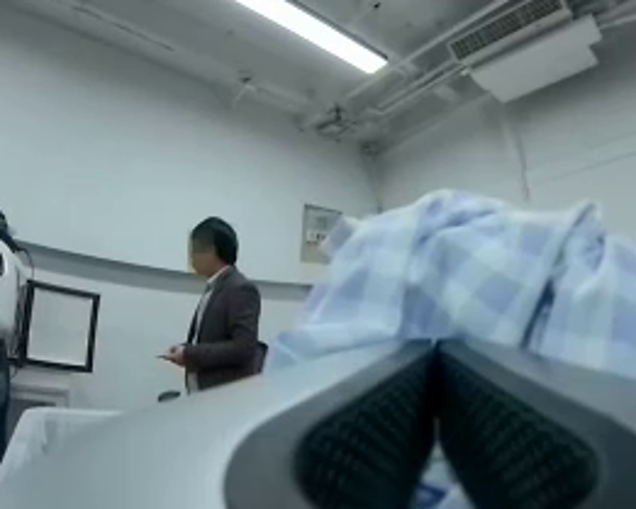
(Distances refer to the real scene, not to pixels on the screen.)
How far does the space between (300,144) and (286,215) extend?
28.73 inches

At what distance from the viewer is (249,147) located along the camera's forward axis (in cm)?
326.9

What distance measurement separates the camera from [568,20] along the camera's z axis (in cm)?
158.9

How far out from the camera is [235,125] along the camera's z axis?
10.510 feet

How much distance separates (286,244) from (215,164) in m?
0.926

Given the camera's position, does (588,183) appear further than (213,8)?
No

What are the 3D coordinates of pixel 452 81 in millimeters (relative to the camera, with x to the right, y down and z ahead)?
(1195, -1580, 2958)

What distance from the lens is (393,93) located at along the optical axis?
10.360 feet

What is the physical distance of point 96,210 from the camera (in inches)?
103.19

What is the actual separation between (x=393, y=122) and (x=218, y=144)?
1.845 metres

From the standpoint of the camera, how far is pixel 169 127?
2.902m

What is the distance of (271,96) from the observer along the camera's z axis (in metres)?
3.231

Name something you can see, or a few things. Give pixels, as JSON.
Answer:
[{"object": "blue checked shirt", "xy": [491, 281]}]

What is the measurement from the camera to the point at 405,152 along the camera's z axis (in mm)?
3630

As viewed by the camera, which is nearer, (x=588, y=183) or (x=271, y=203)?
(x=588, y=183)

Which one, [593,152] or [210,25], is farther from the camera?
[210,25]

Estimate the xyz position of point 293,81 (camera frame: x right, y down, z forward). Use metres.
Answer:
(-0.269, -1.486, 3.036)

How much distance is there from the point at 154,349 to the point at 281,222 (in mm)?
1446
